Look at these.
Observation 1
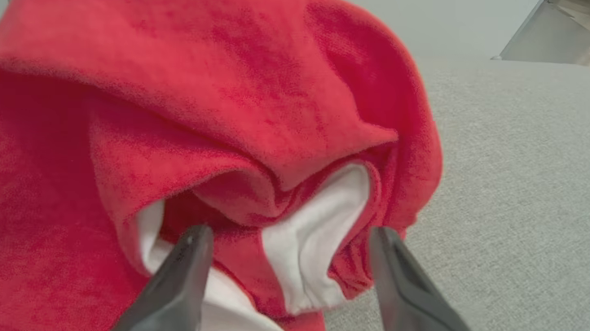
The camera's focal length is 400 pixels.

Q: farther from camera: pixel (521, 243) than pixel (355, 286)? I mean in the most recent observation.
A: yes
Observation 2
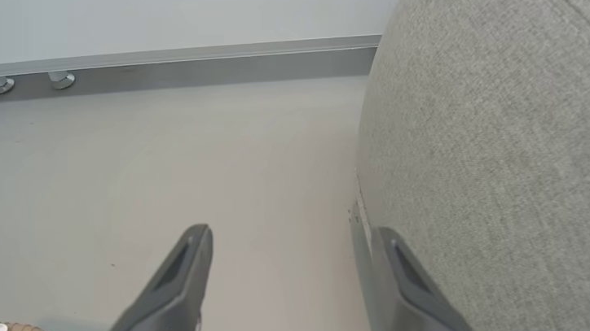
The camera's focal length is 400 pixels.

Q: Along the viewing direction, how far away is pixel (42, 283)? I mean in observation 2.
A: The camera is 419 mm from pixel (42, 283).
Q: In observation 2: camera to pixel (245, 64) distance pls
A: Around 660 mm.
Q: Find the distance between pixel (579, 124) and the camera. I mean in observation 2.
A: The depth is 134 mm.
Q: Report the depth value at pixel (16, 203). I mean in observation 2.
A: That's 489 mm.
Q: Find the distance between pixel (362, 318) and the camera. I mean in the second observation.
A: Somewhere near 392 mm.
